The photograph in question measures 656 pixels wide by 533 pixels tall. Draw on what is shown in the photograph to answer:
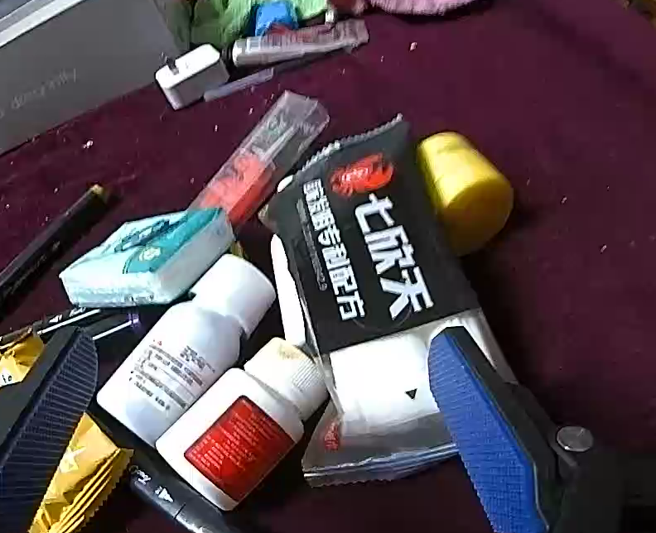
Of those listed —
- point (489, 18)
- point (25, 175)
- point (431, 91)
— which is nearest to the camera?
point (431, 91)

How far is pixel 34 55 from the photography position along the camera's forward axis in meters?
0.341

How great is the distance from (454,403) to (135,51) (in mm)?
378

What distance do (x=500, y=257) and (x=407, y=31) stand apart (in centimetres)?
21.6

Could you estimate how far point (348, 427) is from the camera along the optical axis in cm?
14.5

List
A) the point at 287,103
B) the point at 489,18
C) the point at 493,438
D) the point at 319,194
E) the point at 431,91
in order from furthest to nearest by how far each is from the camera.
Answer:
the point at 489,18 > the point at 431,91 > the point at 287,103 > the point at 319,194 > the point at 493,438

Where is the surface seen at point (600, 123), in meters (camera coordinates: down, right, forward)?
(-0.067, 0.141, 0.227)

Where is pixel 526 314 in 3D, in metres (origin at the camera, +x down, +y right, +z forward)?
(0.019, 0.074, 0.180)

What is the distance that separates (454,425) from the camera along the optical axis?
0.341 feet

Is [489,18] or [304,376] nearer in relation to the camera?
[304,376]

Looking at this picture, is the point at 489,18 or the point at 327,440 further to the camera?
the point at 489,18

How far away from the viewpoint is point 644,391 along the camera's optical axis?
0.146m

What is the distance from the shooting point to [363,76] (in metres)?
0.315

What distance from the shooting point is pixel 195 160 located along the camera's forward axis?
0.999ft

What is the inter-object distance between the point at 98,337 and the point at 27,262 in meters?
0.098

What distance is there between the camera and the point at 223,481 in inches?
5.58

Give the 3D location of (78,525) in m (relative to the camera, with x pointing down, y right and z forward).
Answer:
(0.095, -0.084, 0.149)

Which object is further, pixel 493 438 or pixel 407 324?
pixel 407 324

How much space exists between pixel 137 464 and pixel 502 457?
0.428 feet

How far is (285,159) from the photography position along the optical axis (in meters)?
0.250

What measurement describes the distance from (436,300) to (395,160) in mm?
61

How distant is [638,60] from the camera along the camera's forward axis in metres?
0.242

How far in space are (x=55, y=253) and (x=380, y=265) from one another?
21.9 cm
